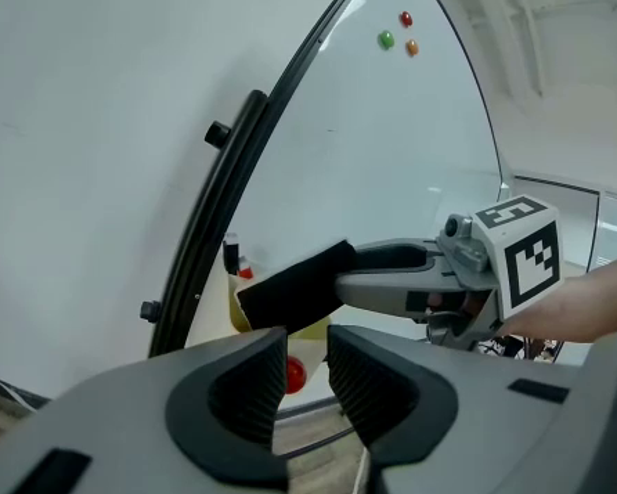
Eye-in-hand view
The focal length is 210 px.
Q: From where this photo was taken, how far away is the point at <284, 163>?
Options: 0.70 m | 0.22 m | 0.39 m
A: 0.22 m
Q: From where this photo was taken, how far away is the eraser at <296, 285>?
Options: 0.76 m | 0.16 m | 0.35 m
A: 0.16 m
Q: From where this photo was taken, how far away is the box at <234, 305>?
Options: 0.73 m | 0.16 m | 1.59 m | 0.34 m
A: 0.16 m
